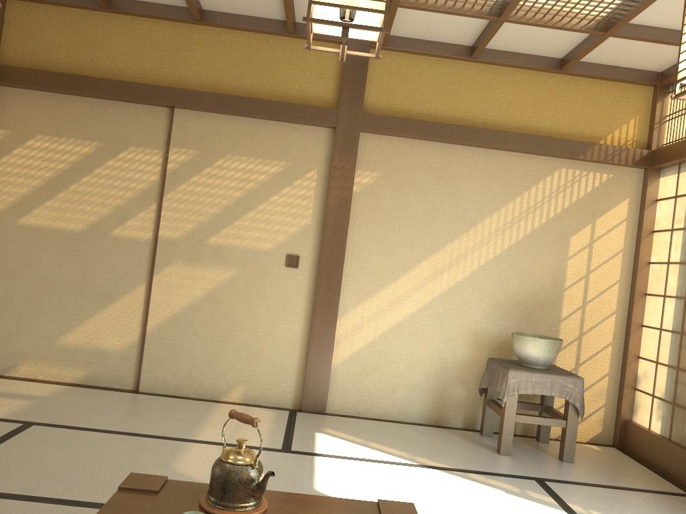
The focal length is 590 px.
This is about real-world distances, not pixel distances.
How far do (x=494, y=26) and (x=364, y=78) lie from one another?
3.47ft

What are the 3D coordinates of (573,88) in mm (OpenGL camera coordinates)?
(1850, 1351, -4763)

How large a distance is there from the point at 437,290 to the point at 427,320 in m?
0.25

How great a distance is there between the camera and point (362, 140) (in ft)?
15.4

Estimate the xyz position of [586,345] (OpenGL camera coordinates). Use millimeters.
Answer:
(1946, -704, -4748)

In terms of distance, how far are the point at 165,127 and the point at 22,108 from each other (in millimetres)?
1113

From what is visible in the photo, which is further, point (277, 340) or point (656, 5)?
point (277, 340)

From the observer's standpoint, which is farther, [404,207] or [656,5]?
[404,207]

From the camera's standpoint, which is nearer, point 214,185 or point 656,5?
point 656,5

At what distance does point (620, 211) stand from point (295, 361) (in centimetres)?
286

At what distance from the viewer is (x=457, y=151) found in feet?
15.5

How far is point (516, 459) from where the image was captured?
13.1ft

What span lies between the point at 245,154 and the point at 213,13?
3.63ft

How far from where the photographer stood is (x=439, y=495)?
3168 millimetres

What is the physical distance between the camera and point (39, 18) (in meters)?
4.61

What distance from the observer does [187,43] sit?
465 centimetres

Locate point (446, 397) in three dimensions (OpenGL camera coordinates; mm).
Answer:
(819, -1110, -4700)

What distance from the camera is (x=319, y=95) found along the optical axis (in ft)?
15.4

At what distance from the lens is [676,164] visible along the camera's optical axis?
4495 mm

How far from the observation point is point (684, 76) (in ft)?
6.03

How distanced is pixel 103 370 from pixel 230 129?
2129 millimetres
